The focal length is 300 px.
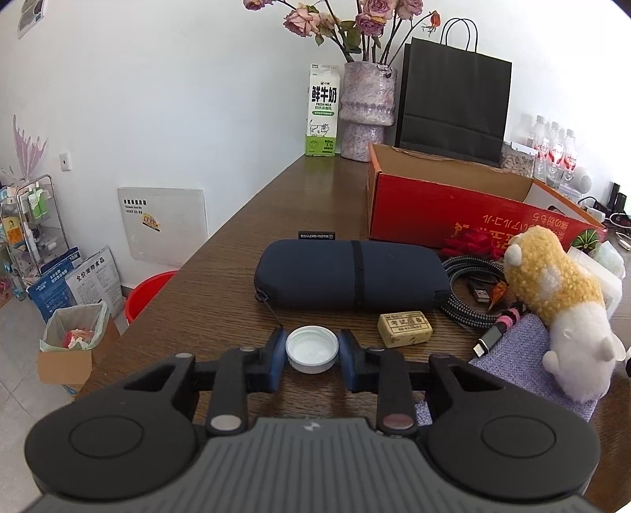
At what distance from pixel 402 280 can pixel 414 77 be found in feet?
1.92

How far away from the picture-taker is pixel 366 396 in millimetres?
148

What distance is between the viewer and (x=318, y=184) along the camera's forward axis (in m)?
0.48

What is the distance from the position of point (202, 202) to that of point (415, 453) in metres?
1.00

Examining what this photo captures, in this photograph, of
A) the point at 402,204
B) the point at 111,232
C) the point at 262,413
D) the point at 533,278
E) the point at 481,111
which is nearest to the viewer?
the point at 262,413

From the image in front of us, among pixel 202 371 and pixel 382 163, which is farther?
pixel 382 163

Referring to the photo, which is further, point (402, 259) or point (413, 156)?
point (413, 156)

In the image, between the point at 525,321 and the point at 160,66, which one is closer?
the point at 525,321

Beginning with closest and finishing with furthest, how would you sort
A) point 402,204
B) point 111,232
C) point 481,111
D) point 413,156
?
point 402,204
point 413,156
point 481,111
point 111,232

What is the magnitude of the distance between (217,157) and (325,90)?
0.41 metres

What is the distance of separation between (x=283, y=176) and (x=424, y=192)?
30.9 cm

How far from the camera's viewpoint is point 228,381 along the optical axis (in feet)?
0.25

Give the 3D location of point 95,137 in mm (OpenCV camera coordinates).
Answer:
(-873, -509, 862)

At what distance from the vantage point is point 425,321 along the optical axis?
0.18 meters

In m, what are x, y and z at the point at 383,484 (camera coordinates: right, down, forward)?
(0.012, 0.039, 0.040)

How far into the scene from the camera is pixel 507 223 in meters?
0.27

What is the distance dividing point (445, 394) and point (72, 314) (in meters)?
1.09

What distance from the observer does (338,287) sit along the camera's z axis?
0.627 ft

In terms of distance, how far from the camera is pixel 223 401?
2.66 inches

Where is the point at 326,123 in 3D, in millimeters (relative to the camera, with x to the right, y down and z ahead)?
(32, -337, 651)

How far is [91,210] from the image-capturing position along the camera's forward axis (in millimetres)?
1048

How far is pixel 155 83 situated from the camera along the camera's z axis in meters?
0.73

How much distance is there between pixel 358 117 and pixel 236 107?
0.38 metres
